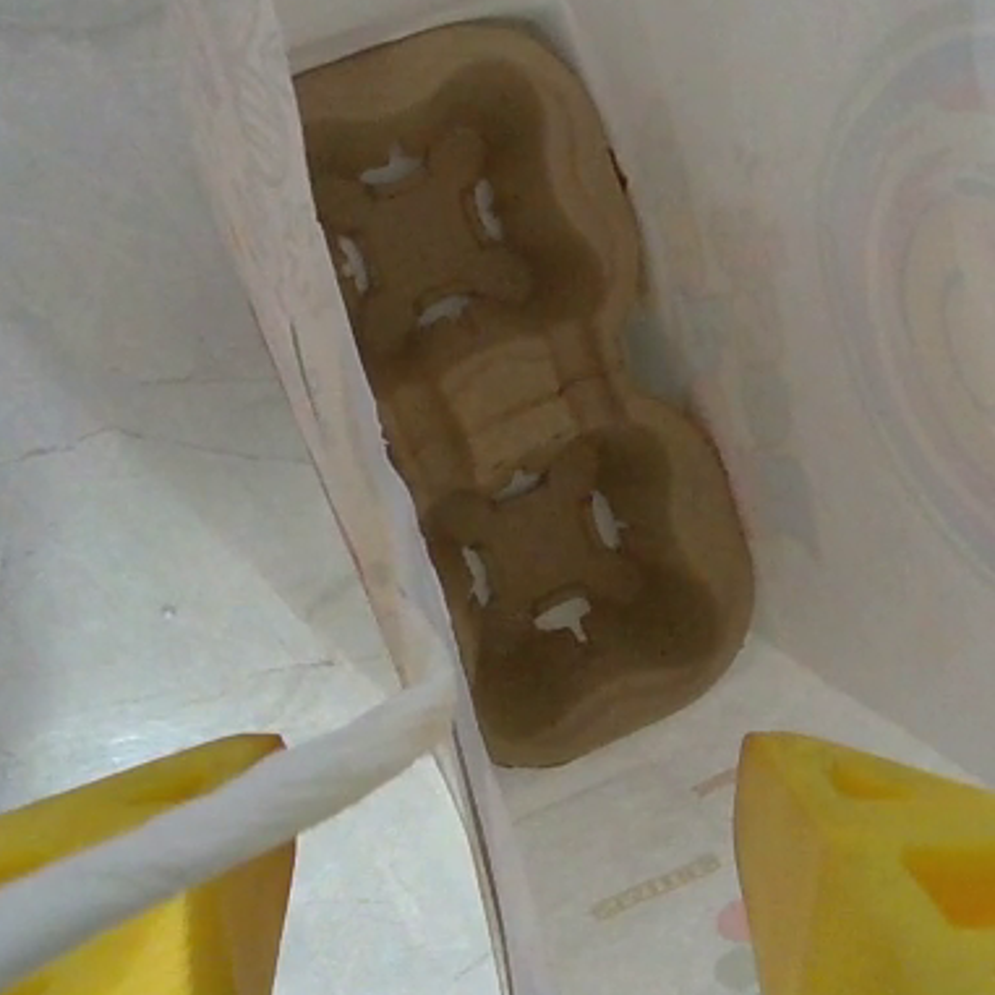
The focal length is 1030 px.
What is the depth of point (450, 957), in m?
0.355
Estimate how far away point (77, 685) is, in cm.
31.4
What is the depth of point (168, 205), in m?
0.310
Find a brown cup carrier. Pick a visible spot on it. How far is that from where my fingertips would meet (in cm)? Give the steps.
Where the fingertips would meet: pixel (513, 788), depth ≈ 9.3 cm
Brown cup carrier: pixel (575, 507), depth ≈ 35.0 cm
Ahead = object depth − fingertip depth = 35.0 − 9.3 = 25.7 cm
Right of the fingertips ≈ 2.3 cm
Down from the fingertips ≈ 0.1 cm
Distance = √(ahead² + right² + down²) = √(25.7² + 2.3² + 0.1²) = 25.8 cm
